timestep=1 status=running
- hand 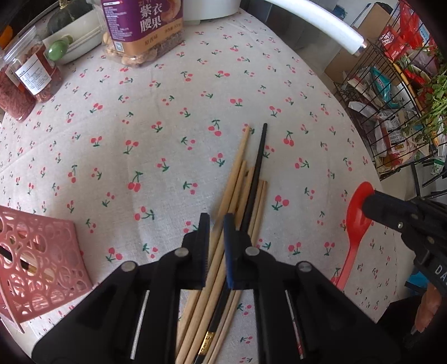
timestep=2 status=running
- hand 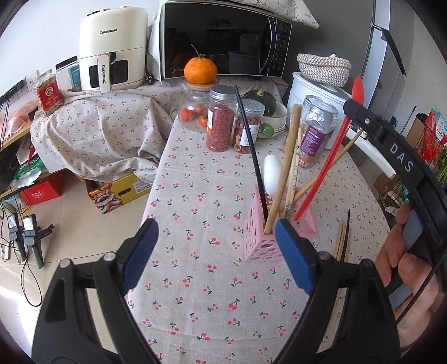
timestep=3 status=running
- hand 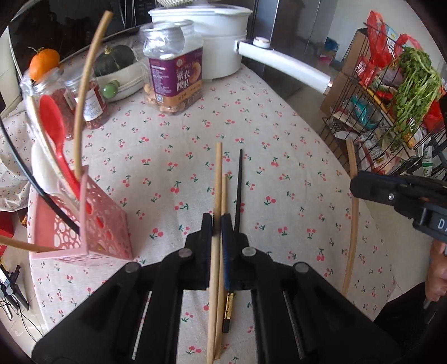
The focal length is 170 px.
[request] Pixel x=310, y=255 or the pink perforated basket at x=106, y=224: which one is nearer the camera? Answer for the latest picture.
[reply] the pink perforated basket at x=106, y=224
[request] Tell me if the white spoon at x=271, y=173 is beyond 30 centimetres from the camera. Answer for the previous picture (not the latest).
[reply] no
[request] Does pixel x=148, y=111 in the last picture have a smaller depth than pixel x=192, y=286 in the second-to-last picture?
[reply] no
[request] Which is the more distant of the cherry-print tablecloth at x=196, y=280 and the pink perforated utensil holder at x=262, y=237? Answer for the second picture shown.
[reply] the cherry-print tablecloth
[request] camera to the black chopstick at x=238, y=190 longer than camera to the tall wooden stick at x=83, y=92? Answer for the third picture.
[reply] yes
